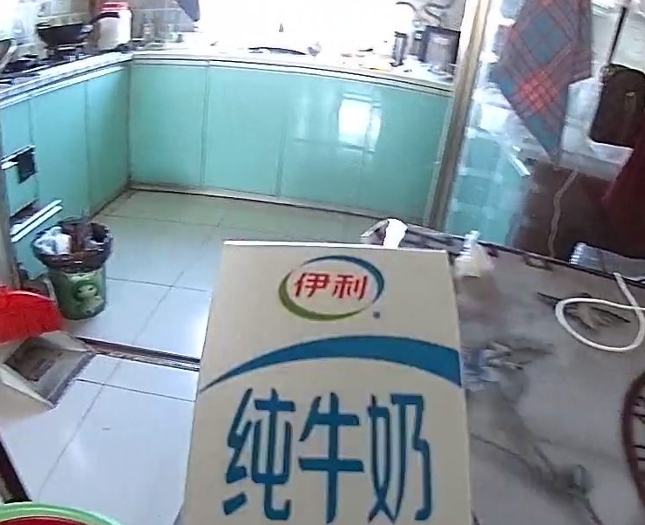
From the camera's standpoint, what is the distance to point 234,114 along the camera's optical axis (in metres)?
2.638

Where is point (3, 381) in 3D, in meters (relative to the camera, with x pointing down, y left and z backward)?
(0.319, 0.972, -1.399)

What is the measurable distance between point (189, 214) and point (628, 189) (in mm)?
2025

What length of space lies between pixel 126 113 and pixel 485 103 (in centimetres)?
206.3

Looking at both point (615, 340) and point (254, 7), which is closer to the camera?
point (615, 340)

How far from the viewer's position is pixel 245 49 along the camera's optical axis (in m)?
2.741

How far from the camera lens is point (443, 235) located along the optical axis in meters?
0.754

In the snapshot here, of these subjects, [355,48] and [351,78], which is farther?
[355,48]

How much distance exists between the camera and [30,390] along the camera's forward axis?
1356 mm

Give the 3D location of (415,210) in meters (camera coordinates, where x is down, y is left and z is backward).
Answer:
(-0.278, -0.479, -2.775)

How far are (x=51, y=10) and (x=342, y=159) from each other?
1839mm

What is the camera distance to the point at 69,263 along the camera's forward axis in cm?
162.1

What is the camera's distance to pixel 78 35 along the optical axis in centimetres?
226.6

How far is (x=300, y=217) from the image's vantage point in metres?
2.695

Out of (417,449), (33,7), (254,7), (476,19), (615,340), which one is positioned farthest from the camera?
(254,7)

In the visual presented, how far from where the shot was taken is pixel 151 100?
2.631 meters

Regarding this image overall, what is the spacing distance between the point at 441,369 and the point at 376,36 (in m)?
3.029

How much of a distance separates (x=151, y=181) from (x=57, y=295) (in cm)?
127.5

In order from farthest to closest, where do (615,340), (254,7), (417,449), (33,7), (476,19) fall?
(254,7) → (33,7) → (476,19) → (615,340) → (417,449)

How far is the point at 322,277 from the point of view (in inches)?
4.37

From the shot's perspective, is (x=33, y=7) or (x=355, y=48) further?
(x=355, y=48)

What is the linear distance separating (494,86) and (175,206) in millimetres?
1940

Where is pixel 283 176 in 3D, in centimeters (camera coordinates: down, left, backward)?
(-44.9, 19.9, -276.8)
